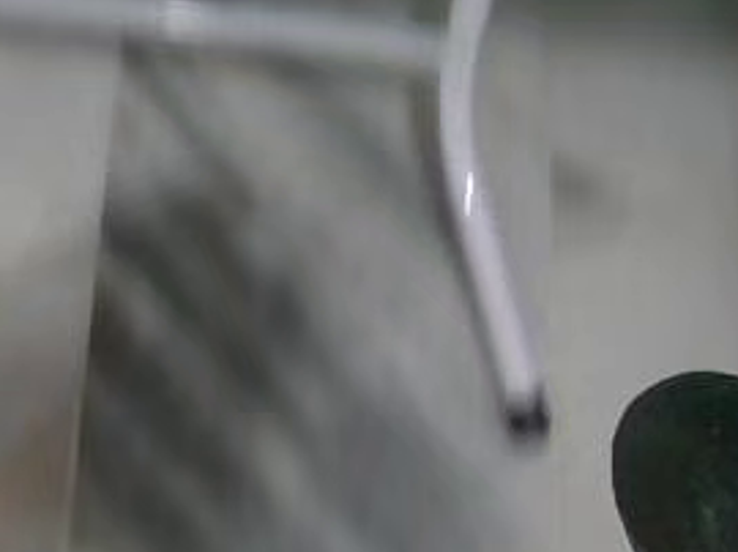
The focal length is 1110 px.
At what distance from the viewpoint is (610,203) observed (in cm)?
85.4

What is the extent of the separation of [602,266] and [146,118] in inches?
13.63

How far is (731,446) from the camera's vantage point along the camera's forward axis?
0.09 meters

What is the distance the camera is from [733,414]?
0.302 feet

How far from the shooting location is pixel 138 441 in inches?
27.53

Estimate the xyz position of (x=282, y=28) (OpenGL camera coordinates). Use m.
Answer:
(-0.056, 0.156, -0.716)

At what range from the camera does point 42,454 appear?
2.235 ft

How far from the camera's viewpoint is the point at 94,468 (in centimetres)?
68.5

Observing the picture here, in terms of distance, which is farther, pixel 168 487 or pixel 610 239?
pixel 610 239

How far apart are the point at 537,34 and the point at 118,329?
15.90 inches

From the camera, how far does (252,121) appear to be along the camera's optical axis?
0.81 meters

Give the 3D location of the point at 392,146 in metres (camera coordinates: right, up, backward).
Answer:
(0.015, 0.093, -0.827)

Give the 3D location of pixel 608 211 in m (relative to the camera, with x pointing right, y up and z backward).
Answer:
(0.172, 0.045, -0.850)

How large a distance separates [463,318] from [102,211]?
0.26 m

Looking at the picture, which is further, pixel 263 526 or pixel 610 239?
pixel 610 239

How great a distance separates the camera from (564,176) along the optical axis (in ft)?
2.80

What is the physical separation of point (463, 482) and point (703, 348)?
21.2 cm

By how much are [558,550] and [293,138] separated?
13.41 inches

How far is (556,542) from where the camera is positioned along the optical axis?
73.1 centimetres

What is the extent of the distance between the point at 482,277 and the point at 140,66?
0.969 feet
